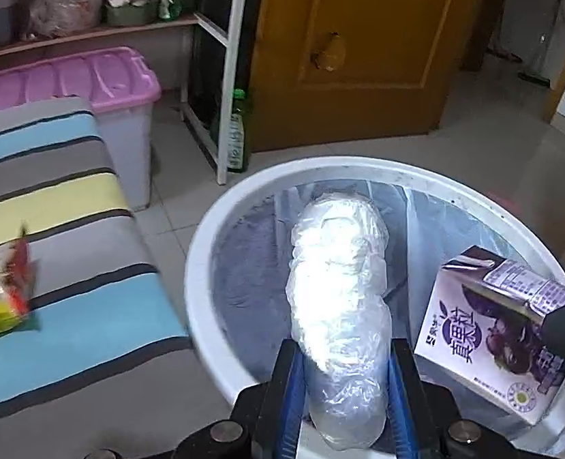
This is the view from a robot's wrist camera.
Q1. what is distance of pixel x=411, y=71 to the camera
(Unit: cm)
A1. Approximately 134.3 cm.

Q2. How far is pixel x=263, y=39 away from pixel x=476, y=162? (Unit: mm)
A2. Approximately 967 mm.

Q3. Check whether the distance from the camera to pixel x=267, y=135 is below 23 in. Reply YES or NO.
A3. NO

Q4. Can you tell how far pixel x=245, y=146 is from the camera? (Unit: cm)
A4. 115.4 cm.

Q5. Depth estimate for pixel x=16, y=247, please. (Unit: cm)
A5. I'd estimate 17.6 cm.

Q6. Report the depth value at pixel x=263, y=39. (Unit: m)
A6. Maybe 1.059 m.

